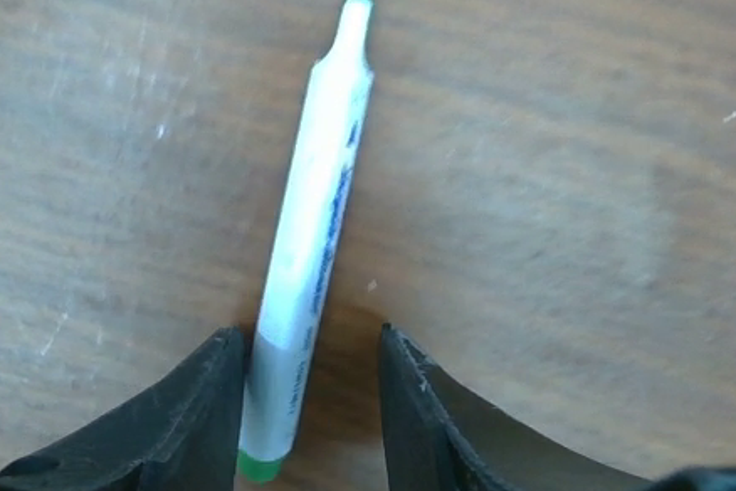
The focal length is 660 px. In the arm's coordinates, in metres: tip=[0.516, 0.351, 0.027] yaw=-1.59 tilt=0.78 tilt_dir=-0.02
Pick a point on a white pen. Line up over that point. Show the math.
White pen: pixel (340, 83)
Spot straight below the gripper: (307, 342)
Gap right in the picture ≈ 0.007 m
Gap up in the picture ≈ 0.056 m
Picture right, in the arm's axes = (cos(yaw), sin(yaw)) = (cos(-1.59), sin(-1.59)) = (-0.019, -1.000)
Picture up, in the arm's axes = (-sin(yaw), cos(yaw)) = (1.000, -0.019)
Move = gap right × picture right + gap up × picture up = 0.007 × (-0.019, -1.000) + 0.056 × (1.000, -0.019) = (0.056, -0.008) m
New position = tip + move = (0.516, 0.351) + (0.056, -0.008) = (0.572, 0.343) m
Distance to move = √(0.056² + (-0.008)²) = 0.057 m
Already lined up (within 0.02 m)? 0.057 ≥ 0.02, so no
